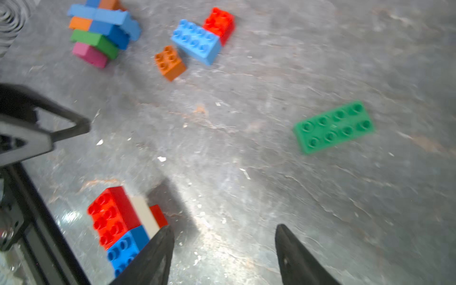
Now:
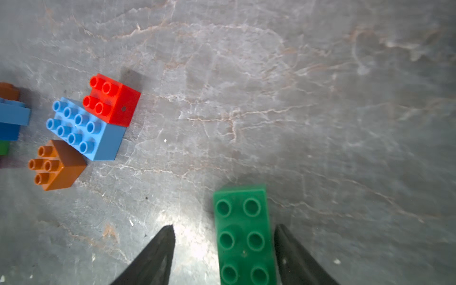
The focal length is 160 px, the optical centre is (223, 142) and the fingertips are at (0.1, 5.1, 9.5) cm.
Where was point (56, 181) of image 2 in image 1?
[171, 70]
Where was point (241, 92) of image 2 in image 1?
[305, 33]
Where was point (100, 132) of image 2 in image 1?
[213, 42]
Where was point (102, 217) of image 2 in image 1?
[195, 101]
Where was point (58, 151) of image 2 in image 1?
[175, 52]
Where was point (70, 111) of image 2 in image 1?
[193, 26]
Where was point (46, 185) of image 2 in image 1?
[165, 71]
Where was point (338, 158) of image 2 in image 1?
[357, 71]
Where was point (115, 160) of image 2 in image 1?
[211, 66]
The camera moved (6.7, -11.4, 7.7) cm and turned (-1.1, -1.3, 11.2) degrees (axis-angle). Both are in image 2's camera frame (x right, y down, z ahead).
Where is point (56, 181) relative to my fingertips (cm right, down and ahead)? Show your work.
Match in image 1: (171, 70)
Lens distortion: small
Corrected for the turn = (171, 70) rotated by (1.1, 1.3, -11.2) degrees = (161, 78)
Disparity in x = 161 - 56 = 105 px
Pixels from centre = 161 - 223 = -62 px
Depth = (focal length * move right - pixels from centre * move ahead) / disparity = (160 * 6.7 - (-62) * 7.7) / 105 = (1072 - (-477.4)) / 105 = 1549.4 / 105 = 14.8 cm
Right of the camera: about -15.5 cm
Down from the camera: about 3.4 cm
From the fingertips = (right, down, depth) - fingertips = (-15.5, 3.4, 14.8) - (0.1, 5.1, 9.5) = (-15.6, -1.7, 5.3) cm
Is that point where the fingertips would close? no
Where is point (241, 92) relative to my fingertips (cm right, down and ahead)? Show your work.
Match in image 1: (305, 33)
Lens distortion: small, but non-square pixels can throw off triangulation
Estimated depth: about 11.7 cm
Right of the camera: about 1.3 cm
Down from the camera: about -3.4 cm
From the fingertips = (right, down, depth) - fingertips = (1.3, -3.4, 11.7) - (0.1, 5.1, 9.5) = (1.2, -8.5, 2.2) cm
Is that point where the fingertips would close? no
